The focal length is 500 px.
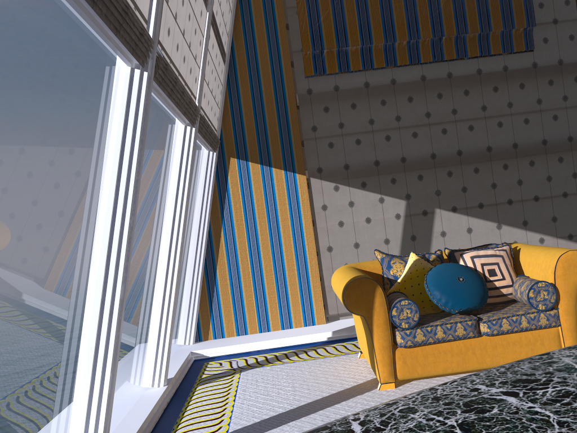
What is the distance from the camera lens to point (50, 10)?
914 inches

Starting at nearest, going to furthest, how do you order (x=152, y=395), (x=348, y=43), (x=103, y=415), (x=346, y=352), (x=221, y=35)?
(x=103, y=415) < (x=152, y=395) < (x=346, y=352) < (x=221, y=35) < (x=348, y=43)

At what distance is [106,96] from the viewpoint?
2369cm

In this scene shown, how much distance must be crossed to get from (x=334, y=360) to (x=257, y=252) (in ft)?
5.45

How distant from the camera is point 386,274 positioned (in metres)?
4.13

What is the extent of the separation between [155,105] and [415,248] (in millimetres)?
21205

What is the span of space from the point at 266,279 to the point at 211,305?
26.9 inches

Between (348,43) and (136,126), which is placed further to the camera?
(348,43)

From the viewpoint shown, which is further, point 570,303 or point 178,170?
point 178,170

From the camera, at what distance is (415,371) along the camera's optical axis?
3577 millimetres

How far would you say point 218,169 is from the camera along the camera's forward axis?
559cm

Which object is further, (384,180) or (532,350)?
(384,180)

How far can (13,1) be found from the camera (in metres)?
22.5

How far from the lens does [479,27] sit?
5611 mm

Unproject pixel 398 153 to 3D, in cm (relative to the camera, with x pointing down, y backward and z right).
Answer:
(-78, -572, 113)

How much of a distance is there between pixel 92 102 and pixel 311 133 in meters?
20.8

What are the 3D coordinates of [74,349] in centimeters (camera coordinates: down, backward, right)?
(562, -2205, -993)

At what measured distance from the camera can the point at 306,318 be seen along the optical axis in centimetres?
563

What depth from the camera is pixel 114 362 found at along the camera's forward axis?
8.50ft

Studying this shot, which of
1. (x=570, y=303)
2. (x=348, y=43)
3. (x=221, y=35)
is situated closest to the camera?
(x=570, y=303)

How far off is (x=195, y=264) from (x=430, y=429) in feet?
16.9

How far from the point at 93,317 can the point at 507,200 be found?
4787mm

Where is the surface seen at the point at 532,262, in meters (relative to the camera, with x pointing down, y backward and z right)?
(0.32, -3.91, 1.83)
